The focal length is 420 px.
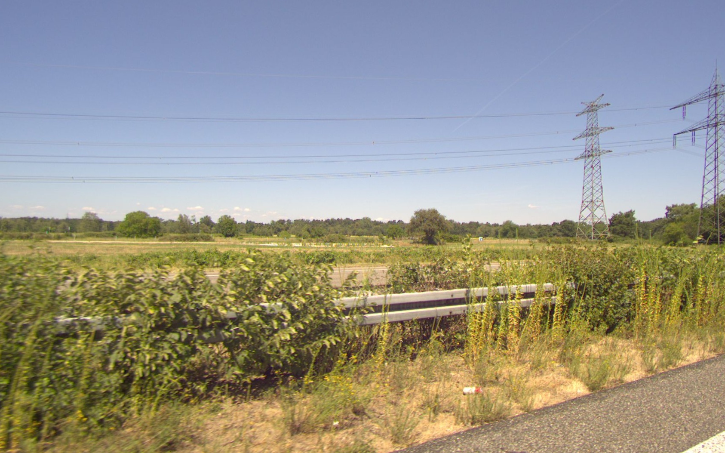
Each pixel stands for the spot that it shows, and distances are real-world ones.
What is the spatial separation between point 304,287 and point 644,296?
5581mm

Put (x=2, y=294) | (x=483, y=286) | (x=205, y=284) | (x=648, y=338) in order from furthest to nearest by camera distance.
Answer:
1. (x=648, y=338)
2. (x=483, y=286)
3. (x=205, y=284)
4. (x=2, y=294)

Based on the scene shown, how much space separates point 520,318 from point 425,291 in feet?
5.70

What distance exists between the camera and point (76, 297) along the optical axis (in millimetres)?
3520

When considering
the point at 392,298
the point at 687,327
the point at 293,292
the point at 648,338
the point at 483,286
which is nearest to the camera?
the point at 293,292

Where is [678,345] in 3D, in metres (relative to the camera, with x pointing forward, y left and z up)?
(5.69, -4.20, -1.51)

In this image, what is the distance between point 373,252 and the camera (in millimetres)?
27888

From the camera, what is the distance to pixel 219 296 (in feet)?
11.0

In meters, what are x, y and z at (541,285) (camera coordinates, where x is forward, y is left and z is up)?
(5.85, -2.46, -0.78)

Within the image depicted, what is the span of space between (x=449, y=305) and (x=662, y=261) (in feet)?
15.4

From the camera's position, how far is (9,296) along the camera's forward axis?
9.39ft

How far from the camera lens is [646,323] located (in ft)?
19.8

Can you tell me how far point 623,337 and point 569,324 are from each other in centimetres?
94

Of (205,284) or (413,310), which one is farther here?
(413,310)

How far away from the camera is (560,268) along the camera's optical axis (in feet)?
20.4

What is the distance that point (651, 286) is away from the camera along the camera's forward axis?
23.3ft

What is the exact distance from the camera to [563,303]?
6.16 metres

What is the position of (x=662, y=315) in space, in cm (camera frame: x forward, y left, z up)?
(661, -463, -133)

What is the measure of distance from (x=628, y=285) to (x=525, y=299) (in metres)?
2.23

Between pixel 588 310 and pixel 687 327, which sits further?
pixel 687 327

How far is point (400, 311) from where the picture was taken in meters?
4.67

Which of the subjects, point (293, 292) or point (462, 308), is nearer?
point (293, 292)

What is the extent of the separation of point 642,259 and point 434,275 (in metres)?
4.16
